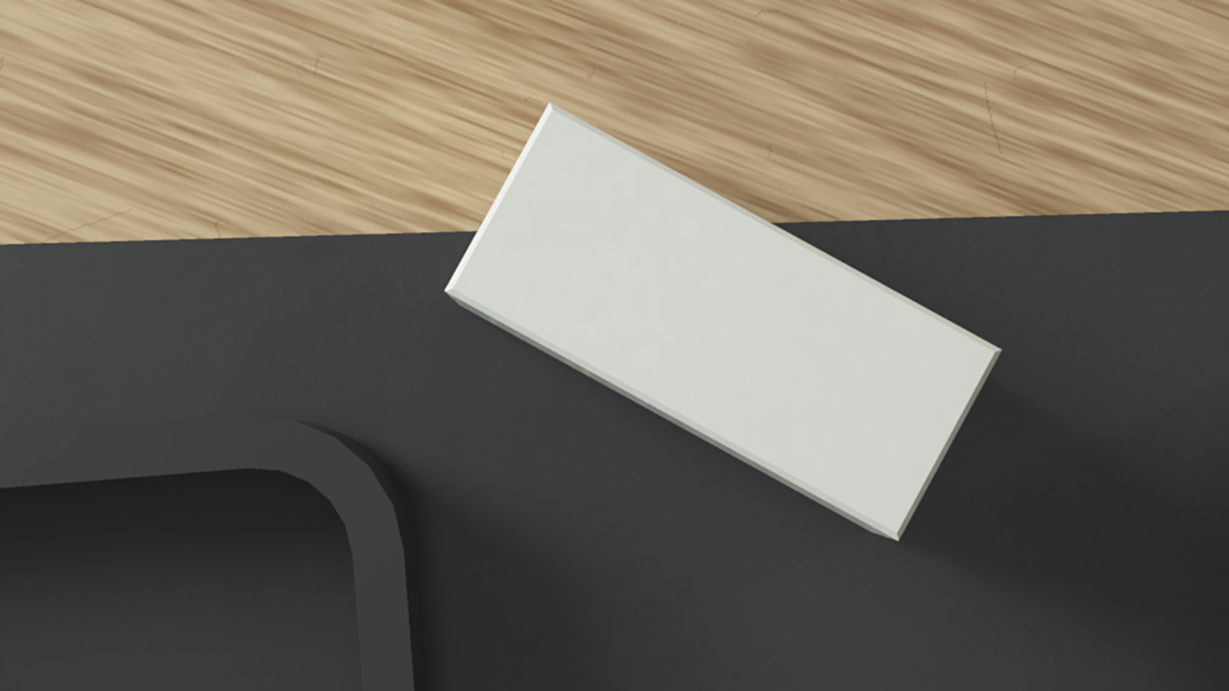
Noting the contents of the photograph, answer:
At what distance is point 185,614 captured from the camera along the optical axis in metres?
0.300

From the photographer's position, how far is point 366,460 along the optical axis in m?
0.290

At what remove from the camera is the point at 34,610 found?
300mm

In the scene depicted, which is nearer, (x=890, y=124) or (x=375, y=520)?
(x=375, y=520)

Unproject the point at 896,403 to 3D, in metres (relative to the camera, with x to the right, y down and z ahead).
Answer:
(0.038, 0.008, 0.275)

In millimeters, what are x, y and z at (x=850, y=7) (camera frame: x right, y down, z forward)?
(35, -51, 310)

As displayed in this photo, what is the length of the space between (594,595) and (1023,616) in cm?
6.3

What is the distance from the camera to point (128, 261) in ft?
1.002

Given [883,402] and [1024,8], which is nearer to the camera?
[883,402]

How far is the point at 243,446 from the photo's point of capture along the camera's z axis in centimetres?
28.5

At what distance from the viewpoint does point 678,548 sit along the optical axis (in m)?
0.304

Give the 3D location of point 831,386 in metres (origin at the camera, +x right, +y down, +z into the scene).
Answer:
(0.029, 0.005, 0.275)

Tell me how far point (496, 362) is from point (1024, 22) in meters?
0.094

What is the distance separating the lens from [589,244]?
0.276m

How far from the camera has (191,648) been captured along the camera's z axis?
300 mm

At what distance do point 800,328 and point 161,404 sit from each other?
3.81 inches

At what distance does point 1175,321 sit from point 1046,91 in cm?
3.9

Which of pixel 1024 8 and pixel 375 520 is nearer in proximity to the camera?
pixel 375 520

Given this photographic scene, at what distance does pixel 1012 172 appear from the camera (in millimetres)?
309

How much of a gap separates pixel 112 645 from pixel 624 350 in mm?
89

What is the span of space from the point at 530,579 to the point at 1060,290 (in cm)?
8.9
